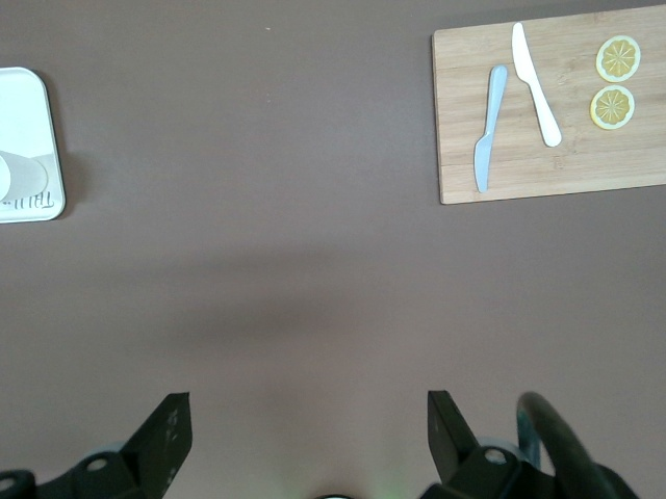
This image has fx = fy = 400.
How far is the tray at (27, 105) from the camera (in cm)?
59.1
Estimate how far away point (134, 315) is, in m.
0.642
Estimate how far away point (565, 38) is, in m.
0.549
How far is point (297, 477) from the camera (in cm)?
67.9
